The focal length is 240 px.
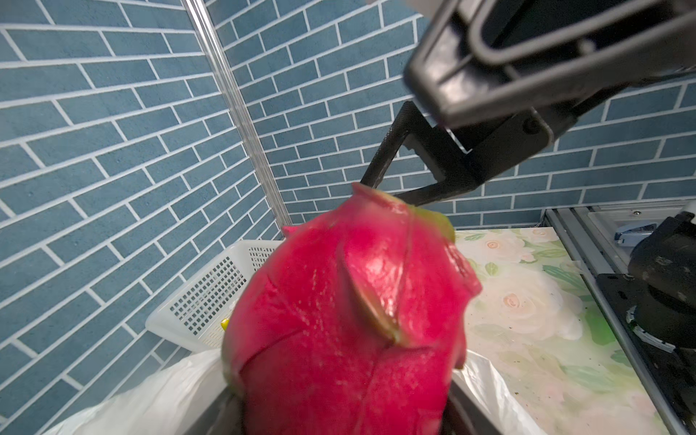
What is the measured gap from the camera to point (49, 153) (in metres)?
0.369

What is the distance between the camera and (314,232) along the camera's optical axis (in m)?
0.076

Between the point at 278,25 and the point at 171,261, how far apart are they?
0.542 m

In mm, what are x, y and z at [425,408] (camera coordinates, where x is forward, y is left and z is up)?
(64, -23, -42)

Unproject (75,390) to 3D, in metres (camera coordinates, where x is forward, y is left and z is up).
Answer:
(0.383, 0.416, -0.224)

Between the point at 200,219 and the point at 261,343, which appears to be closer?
the point at 261,343

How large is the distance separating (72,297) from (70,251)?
6.8 centimetres

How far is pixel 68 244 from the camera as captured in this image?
38.2 cm

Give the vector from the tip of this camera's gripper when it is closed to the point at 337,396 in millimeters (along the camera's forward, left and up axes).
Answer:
(-34, 0, 14)

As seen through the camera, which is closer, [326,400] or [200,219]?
[326,400]

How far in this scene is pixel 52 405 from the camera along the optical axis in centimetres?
35.9

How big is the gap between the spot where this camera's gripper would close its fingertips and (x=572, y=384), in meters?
0.383

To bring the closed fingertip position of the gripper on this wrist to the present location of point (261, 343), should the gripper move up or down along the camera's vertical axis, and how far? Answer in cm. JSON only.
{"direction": "up", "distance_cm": 2.4}

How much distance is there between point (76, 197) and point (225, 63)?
448 millimetres

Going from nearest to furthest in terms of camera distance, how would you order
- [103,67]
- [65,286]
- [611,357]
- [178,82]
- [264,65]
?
[611,357] < [65,286] < [103,67] < [178,82] < [264,65]

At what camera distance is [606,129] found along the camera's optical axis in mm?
466

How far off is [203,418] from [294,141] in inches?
27.49

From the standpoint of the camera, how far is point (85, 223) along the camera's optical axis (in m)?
0.402

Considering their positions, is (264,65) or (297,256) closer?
(297,256)

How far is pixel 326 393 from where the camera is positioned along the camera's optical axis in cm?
6.1

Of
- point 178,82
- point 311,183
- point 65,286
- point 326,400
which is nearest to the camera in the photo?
point 326,400

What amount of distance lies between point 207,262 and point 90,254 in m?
0.216

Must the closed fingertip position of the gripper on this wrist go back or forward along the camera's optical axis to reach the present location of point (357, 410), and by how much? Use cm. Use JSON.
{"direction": "back", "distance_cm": 3.4}

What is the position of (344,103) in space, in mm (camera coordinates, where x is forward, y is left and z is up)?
(592, -13, 305)

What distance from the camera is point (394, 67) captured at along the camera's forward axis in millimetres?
519

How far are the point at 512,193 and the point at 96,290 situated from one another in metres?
0.859

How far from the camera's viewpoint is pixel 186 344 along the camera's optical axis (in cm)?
39.0
